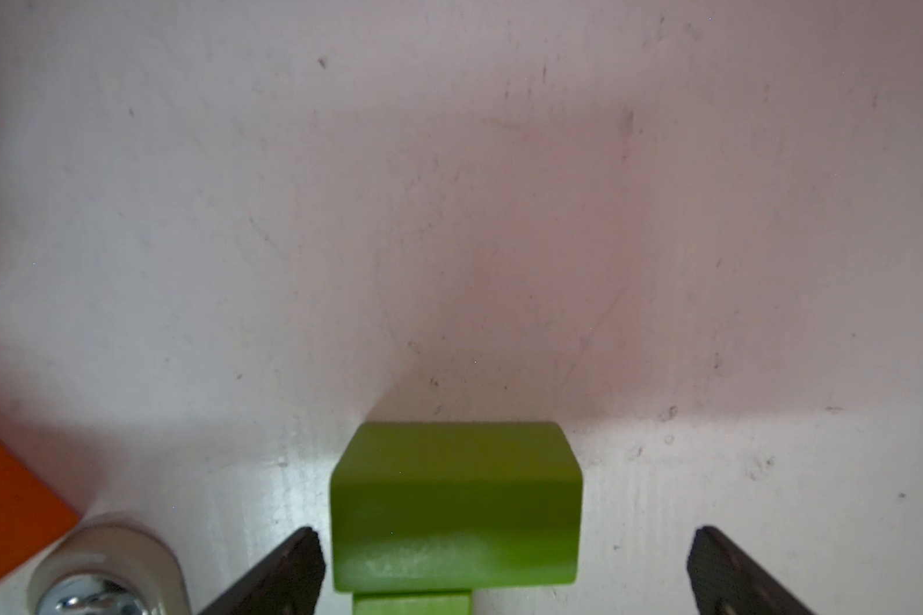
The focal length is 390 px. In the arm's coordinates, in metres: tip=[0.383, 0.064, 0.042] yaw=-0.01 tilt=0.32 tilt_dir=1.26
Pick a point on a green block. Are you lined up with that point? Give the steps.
Green block: at (455, 503)
Going straight down, the gripper lands at: (514, 542)
Error right in the picture ≈ -0.014 m
Error up in the picture ≈ 0.011 m
Picture right, in the arm's axes = (cos(yaw), sin(yaw)) = (cos(-0.01), sin(-0.01)) = (1.000, -0.010)
Picture up, in the arm's axes = (-sin(yaw), cos(yaw)) = (0.010, 1.000)
Move = error right * picture right + error up * picture up = -0.014 * (1.000, -0.010) + 0.011 * (0.010, 1.000) = (-0.014, 0.011) m
Goal = tip + move = (0.383, 0.064) + (-0.014, 0.011) = (0.369, 0.075) m
Length of the move = sqrt((-0.014)^2 + 0.011^2) = 0.018 m
Lined up (within 0.02 m)? 0.018 < 0.02, so yes
